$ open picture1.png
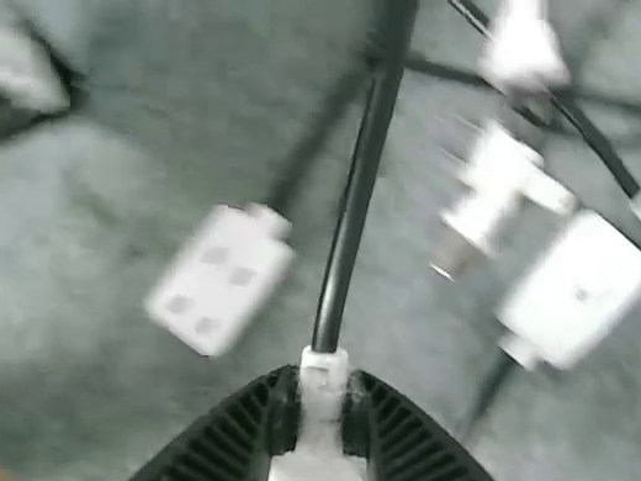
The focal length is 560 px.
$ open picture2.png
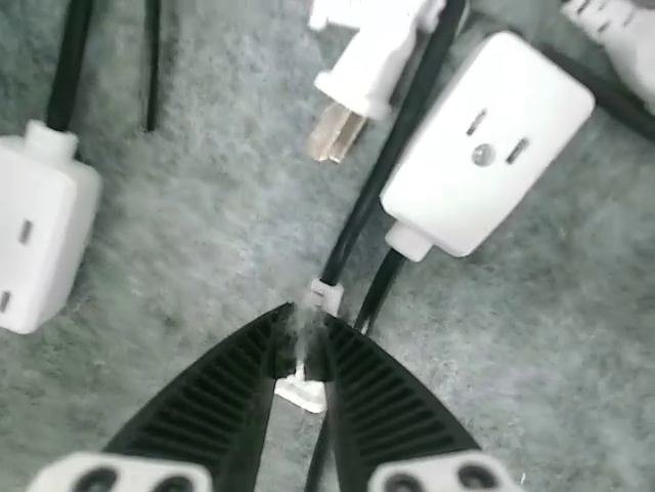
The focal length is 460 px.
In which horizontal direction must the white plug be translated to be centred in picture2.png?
left

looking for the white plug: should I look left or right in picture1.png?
left

